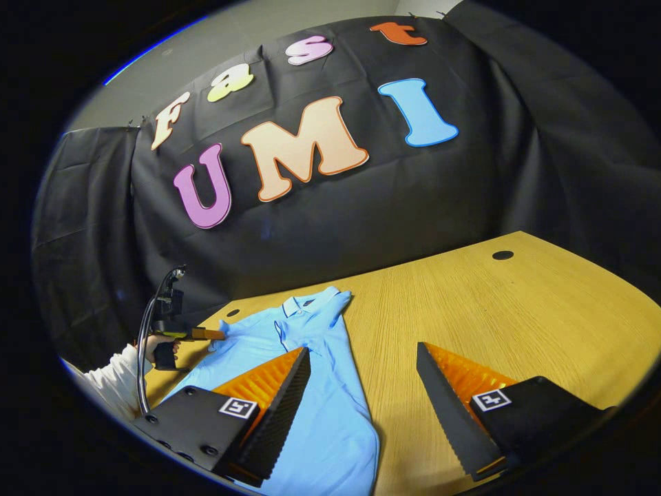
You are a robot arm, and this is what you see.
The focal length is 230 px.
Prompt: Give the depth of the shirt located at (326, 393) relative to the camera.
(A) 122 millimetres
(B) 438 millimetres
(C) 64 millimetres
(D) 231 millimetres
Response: D

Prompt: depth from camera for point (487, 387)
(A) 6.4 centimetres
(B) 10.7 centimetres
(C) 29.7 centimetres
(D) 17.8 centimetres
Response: A

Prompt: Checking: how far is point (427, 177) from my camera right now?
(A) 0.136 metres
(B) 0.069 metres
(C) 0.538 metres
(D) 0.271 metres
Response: C

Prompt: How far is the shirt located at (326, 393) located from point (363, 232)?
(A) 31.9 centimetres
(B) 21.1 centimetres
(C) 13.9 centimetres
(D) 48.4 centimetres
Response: D

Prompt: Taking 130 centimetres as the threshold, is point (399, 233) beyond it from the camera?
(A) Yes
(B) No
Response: B

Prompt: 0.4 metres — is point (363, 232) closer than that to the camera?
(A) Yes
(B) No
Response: B

